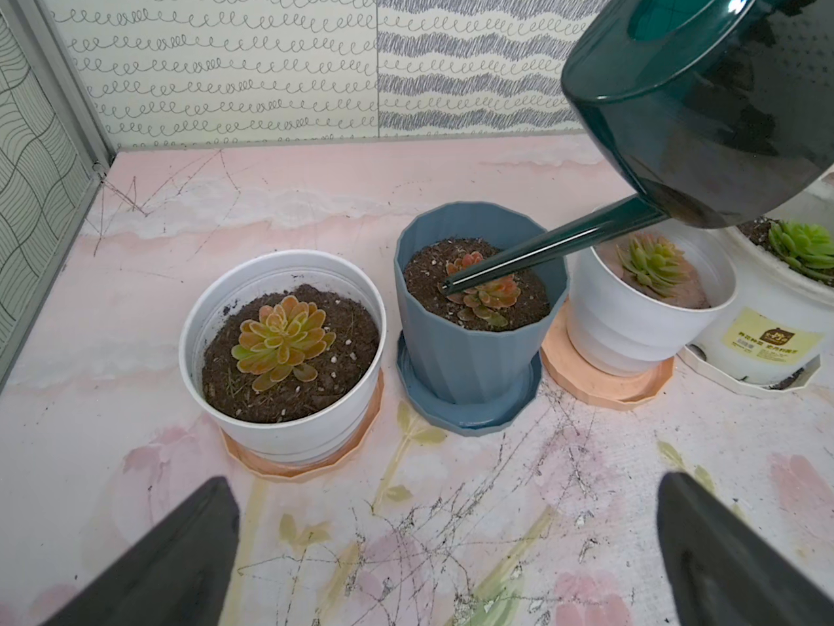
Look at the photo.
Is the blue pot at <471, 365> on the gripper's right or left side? right
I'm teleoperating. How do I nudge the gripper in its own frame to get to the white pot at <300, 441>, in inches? 3.5 in to the left, 5.2 in down and 5.1 in forward
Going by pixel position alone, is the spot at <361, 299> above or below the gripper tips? above
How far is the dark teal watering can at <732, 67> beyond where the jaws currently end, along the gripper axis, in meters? 0.155 m
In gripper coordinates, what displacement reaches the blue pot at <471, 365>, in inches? 0.7 in to the right, 5.0 in down and 7.4 in forward
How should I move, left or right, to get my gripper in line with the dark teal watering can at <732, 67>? right
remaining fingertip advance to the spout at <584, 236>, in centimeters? 21.7 cm
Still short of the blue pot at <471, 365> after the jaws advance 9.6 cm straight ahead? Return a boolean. true
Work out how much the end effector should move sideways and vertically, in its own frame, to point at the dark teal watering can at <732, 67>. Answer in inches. 5.2 in to the right and 2.6 in up
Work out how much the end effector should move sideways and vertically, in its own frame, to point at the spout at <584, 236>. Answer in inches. 3.8 in to the right and 1.7 in down
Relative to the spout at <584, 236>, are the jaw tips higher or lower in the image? lower
